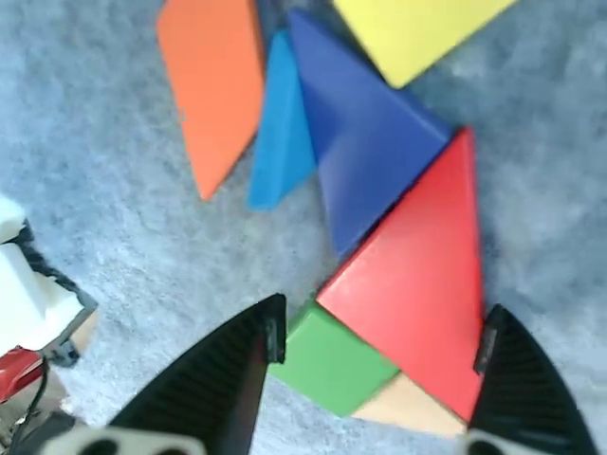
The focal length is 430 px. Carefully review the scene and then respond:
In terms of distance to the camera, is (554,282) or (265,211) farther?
(265,211)

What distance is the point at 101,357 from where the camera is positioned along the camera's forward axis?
0.771 ft

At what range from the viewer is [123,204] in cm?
16.8

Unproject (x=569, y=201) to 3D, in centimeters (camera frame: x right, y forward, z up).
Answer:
(6.0, 10.0, 0.6)

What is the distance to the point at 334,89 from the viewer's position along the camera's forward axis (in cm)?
10.8

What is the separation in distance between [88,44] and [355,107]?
0.309ft

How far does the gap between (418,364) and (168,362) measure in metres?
0.131

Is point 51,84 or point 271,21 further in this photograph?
point 51,84

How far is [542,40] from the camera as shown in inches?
3.50

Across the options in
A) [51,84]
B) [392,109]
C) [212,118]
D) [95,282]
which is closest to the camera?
[392,109]

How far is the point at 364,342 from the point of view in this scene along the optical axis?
5.39 inches

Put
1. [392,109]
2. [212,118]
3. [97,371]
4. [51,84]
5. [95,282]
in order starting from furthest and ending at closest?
[97,371]
[95,282]
[51,84]
[212,118]
[392,109]

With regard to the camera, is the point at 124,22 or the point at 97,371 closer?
the point at 124,22

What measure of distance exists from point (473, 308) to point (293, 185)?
0.198 ft

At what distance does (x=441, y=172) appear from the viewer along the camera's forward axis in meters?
0.106

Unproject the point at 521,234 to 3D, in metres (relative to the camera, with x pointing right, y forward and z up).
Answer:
(0.052, 0.109, -0.002)

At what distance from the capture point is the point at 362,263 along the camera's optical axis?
0.410ft

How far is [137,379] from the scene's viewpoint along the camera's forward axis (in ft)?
0.755

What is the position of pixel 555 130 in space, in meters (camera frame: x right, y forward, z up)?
(0.053, 0.095, 0.022)

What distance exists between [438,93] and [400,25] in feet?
0.059

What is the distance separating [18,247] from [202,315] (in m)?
0.110

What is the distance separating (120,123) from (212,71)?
51mm

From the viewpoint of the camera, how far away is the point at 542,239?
0.351 ft
